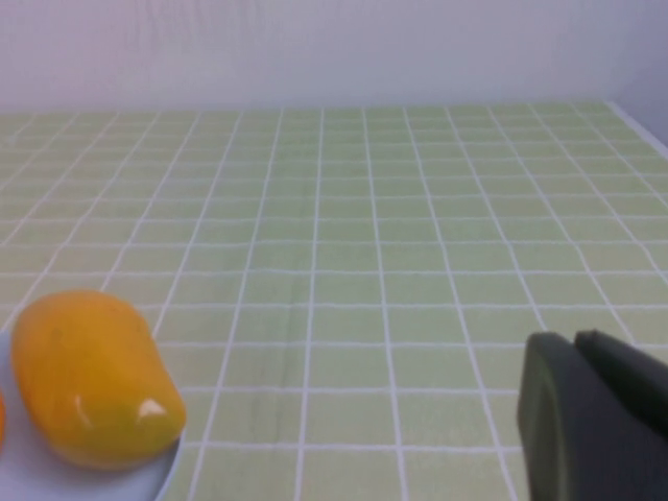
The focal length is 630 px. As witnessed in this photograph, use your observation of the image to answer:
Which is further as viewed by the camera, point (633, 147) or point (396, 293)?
point (633, 147)

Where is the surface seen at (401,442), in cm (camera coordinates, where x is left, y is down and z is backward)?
(-3.5, 9.1, -32.5)

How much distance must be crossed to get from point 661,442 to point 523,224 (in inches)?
18.12

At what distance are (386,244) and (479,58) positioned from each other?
37.0cm

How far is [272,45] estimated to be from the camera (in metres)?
0.730

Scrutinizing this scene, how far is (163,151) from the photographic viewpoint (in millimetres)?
672

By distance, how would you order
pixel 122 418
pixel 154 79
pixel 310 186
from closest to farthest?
1. pixel 122 418
2. pixel 310 186
3. pixel 154 79

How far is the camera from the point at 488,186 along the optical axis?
23.09 inches

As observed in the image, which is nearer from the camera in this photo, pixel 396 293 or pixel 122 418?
pixel 122 418

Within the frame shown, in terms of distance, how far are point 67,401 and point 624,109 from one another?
0.749 m

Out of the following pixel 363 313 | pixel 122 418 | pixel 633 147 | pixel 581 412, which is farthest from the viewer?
pixel 633 147

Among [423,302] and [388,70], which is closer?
[423,302]

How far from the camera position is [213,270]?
1.533ft

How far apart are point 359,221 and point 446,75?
1.062ft

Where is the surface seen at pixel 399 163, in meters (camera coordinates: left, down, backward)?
(-0.067, -0.101, -0.635)

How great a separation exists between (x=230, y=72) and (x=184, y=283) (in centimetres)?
37.7

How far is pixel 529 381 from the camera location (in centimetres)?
11.6

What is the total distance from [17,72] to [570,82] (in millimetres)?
649

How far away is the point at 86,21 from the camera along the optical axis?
2.279ft

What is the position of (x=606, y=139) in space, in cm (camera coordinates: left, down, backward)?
(-29.3, -13.3, -68.2)

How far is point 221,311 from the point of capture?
0.422 m

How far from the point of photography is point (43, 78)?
0.730 meters

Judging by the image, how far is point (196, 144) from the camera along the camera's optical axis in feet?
2.259
